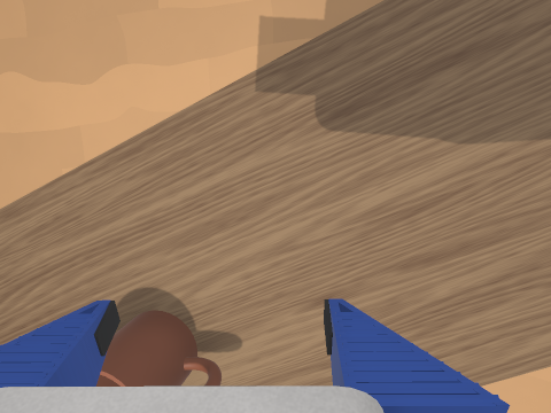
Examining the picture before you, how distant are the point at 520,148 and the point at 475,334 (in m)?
0.14

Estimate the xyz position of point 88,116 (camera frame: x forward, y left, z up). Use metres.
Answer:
(0.347, 0.149, 0.072)

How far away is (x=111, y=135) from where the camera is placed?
0.35m

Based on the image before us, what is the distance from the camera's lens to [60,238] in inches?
14.70

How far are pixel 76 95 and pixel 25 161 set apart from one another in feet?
0.25

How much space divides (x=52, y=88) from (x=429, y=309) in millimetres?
341

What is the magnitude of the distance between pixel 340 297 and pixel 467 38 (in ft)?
0.66

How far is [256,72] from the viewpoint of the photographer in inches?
12.27

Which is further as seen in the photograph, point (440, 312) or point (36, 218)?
point (36, 218)

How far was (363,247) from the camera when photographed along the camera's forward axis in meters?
0.32

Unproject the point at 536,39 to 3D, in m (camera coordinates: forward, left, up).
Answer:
(0.270, -0.165, 0.105)

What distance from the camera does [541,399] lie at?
31.1 centimetres

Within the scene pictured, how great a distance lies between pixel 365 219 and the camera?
1.030 feet

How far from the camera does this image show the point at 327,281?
0.33m

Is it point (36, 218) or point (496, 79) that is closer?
point (496, 79)

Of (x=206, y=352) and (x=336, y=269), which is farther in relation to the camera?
(x=206, y=352)

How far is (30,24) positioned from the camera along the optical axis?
0.34 meters
